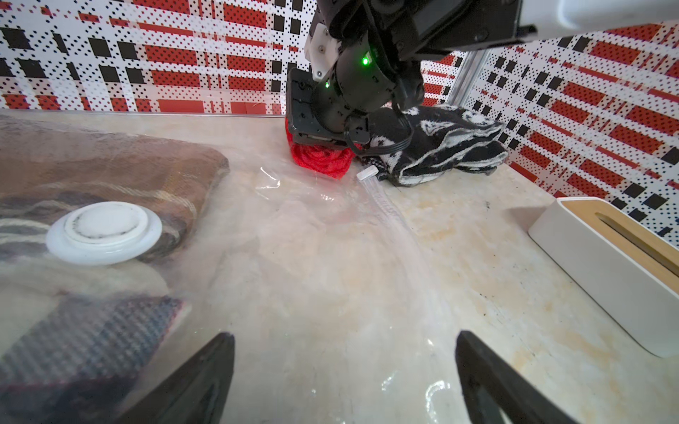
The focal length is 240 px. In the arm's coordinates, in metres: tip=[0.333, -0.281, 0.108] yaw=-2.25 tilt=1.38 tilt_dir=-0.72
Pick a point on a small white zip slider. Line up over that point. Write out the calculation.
Small white zip slider: at (367, 171)
Spot straight below the gripper: (310, 415)
Error right in the image ≈ 0.054 m
Error up in the image ≈ 0.264 m
Image right, in the arm's axes = (cos(yaw), sin(yaw)) = (cos(-2.25), sin(-2.25)) = (-0.628, -0.778)
Image up, in the arm's axes = (-sin(yaw), cos(yaw)) = (0.778, -0.628)
Move = error right × image right + error up × image up = 0.054 × (-0.628, -0.778) + 0.264 × (0.778, -0.628) = (0.171, -0.208) m
Goal = tip + move = (0.333, -0.281) + (0.171, -0.208) = (0.504, -0.489) m
Length of the move = √(0.171² + (-0.208)²) = 0.269 m
Lined up to begin with (within 0.02 m)? 0.269 ≥ 0.02, so no
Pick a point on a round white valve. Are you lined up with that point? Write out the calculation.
Round white valve: at (103, 232)
Spot straight below the gripper: (310, 415)
Error right in the image ≈ -0.142 m
Error up in the image ≈ 0.063 m
Image right, in the arm's axes = (cos(yaw), sin(yaw)) = (cos(-2.25), sin(-2.25)) = (-0.628, -0.778)
Image up, in the arm's axes = (-sin(yaw), cos(yaw)) = (0.778, -0.628)
Move = error right × image right + error up × image up = -0.142 × (-0.628, -0.778) + 0.063 × (0.778, -0.628) = (0.138, 0.071) m
Goal = tip + move = (0.333, -0.281) + (0.138, 0.071) = (0.471, -0.210) m
Length of the move = √(0.138² + 0.071²) = 0.155 m
Lined up (within 0.02 m)? 0.155 ≥ 0.02, so no
